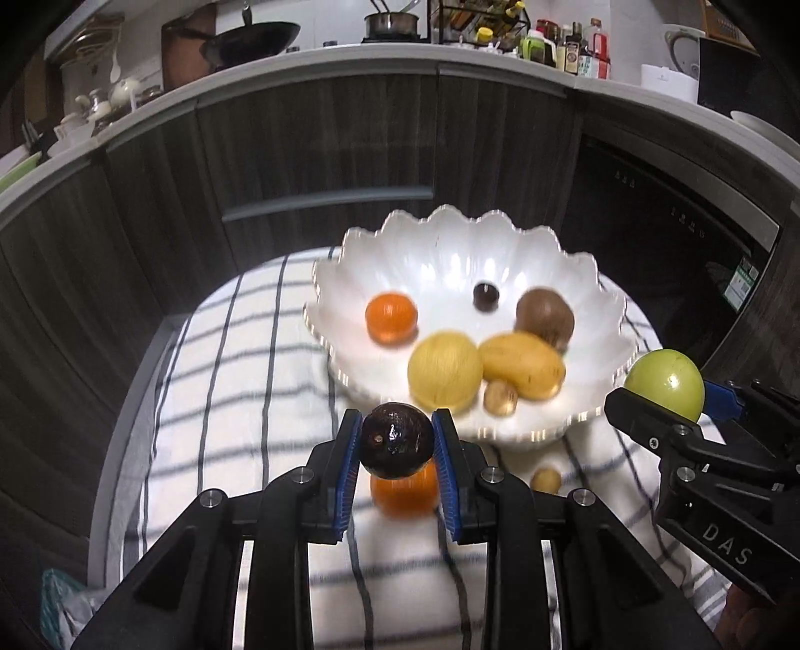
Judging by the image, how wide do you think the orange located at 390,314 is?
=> roughly 4.5 centimeters
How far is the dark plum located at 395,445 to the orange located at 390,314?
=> roughly 16.6 centimeters
